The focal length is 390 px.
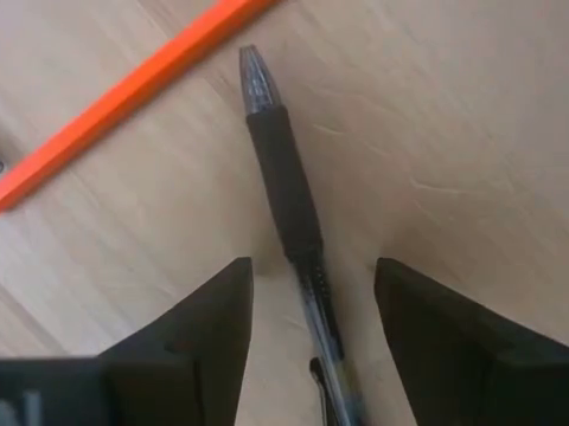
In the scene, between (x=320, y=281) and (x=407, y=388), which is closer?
(x=407, y=388)

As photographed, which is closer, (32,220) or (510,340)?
(510,340)

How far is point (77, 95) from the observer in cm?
11.0

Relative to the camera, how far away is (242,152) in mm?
108

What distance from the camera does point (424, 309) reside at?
74 millimetres

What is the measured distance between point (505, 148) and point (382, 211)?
0.117ft

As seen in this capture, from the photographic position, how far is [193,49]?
99mm

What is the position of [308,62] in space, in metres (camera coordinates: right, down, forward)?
(0.007, -0.040, 0.102)

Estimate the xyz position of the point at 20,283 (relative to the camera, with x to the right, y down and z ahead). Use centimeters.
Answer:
(-8.6, 2.3, 12.6)

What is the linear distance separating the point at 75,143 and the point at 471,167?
10.8 centimetres

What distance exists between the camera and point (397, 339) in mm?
88

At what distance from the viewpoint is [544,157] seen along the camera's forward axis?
0.099 metres

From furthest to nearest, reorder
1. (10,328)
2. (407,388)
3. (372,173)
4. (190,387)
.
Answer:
(10,328) > (372,173) > (407,388) > (190,387)

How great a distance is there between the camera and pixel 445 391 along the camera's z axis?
67 mm

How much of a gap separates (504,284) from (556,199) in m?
0.027

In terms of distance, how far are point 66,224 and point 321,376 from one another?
0.090 m

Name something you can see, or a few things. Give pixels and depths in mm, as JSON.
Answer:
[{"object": "pen", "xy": [286, 195], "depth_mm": 100}]

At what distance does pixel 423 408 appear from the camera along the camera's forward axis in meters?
0.076
